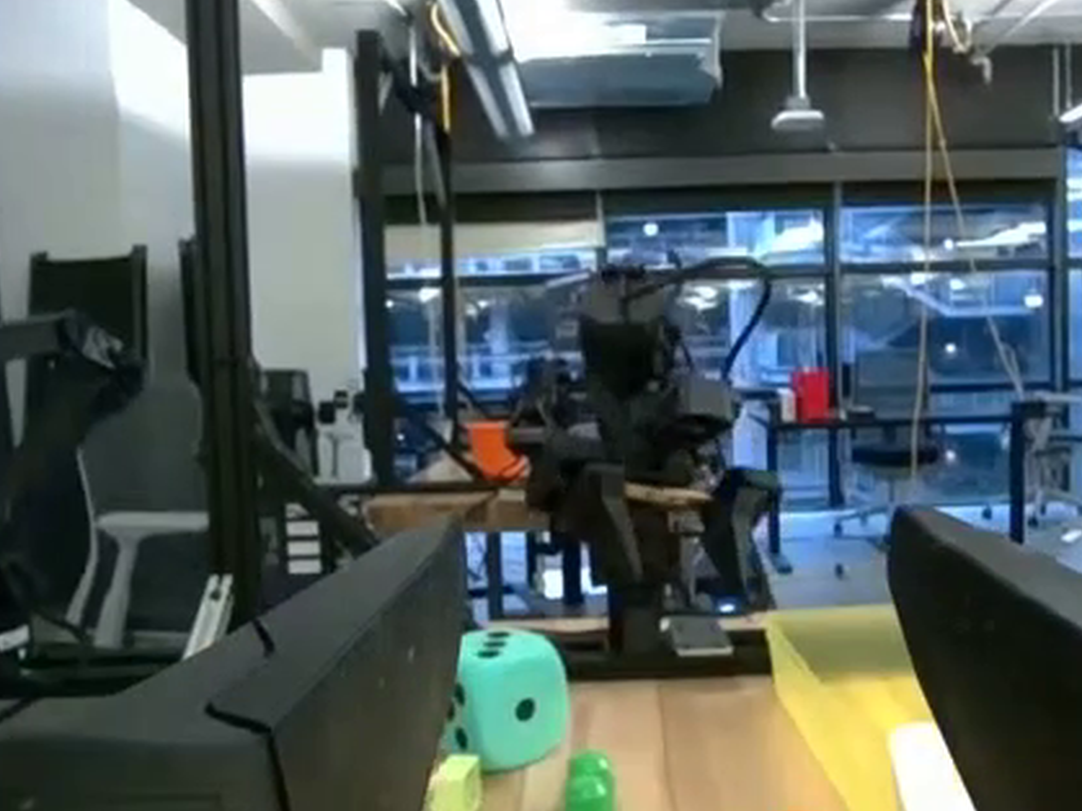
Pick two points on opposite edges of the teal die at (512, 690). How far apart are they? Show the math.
Physical size ~ 9.6 cm
Edge pixels: (498, 770), (524, 630)
Size in pixels = sqrt((524 - 498)**2 + (770 - 630)**2) = 142 px
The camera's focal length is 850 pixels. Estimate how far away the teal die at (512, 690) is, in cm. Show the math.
Depth = focal length * physical size / size in pixels = 850 * 9.6 / 142 = 57.5 cm
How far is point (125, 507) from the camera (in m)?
2.111
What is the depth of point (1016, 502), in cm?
424.3
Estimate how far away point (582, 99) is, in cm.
415.5
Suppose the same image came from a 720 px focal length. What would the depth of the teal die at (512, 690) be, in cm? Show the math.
Depth = focal length * physical size / size in pixels = 720 * 9.6 / 142 = 48.7 cm
